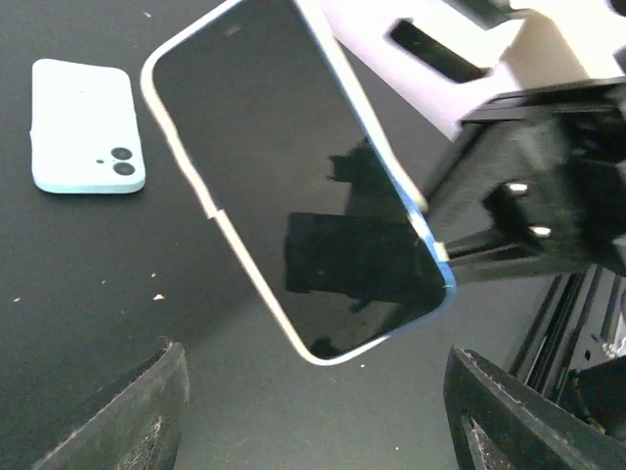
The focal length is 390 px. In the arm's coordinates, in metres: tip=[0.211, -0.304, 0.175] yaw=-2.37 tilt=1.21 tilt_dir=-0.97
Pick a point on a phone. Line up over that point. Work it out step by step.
Phone: at (85, 141)
Spot straight below the gripper: below the image
Offset right in the image: about -0.135 m
Offset up in the image: about 0.217 m
Image right, in the arm's axes = (cos(yaw), sin(yaw)) = (cos(-2.37), sin(-2.37)) = (-0.717, -0.697)
Image up, in the arm's axes = (-sin(yaw), cos(yaw)) = (0.697, -0.717)
Move = offset right * image right + offset up * image up = -0.135 * (-0.717, -0.697) + 0.217 * (0.697, -0.717) = (0.248, -0.061) m
Target = tip + move = (0.211, -0.304) + (0.248, -0.061) = (0.459, -0.365) m
Length of the move = sqrt(0.248^2 + (-0.061)^2) = 0.255 m
Lined up already (within 0.02 m)? 0.255 >= 0.02, so no
